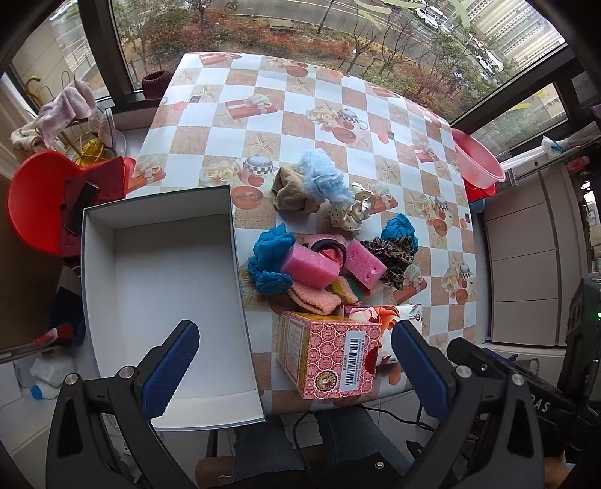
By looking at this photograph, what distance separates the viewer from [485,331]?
3.881 ft

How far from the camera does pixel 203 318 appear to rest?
30.9 centimetres

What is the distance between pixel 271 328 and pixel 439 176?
0.53 m

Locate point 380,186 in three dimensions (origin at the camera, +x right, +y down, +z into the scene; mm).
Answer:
(172, -139, 424)

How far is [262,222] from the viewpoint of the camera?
1.166 ft

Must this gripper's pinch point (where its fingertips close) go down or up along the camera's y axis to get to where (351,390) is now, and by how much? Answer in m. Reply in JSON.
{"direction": "down", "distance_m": 0.099}

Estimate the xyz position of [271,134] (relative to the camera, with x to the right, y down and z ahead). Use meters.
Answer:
(-0.043, -0.223, 0.381)

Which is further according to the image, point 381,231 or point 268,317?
point 381,231

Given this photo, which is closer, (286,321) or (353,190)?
(286,321)

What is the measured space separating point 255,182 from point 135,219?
0.20m

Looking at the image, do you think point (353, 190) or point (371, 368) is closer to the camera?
point (371, 368)

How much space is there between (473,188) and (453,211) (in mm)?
723

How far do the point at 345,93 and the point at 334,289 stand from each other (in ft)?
1.48

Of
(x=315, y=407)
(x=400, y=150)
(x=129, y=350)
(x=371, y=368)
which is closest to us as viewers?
(x=371, y=368)

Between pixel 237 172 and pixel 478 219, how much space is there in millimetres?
1721

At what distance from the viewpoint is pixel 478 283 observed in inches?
47.35

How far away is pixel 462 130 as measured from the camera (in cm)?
89.7

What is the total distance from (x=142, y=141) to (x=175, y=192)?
3.169 feet

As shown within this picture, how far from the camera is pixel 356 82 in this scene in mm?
446

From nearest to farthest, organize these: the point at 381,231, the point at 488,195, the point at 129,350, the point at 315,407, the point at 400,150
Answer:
the point at 129,350, the point at 315,407, the point at 381,231, the point at 400,150, the point at 488,195

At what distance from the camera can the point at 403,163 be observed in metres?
0.45

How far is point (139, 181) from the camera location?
310 mm

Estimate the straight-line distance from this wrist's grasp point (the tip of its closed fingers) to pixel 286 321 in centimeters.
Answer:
17.1

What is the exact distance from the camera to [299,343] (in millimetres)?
224

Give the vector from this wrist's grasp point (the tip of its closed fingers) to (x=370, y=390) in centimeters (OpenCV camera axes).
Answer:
(8.0, 10.6, 7.4)

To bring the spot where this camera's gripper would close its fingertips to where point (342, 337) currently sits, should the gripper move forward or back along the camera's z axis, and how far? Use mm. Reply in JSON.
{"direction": "forward", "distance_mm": 74}

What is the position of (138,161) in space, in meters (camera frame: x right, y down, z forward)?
(-0.276, -0.168, 0.315)
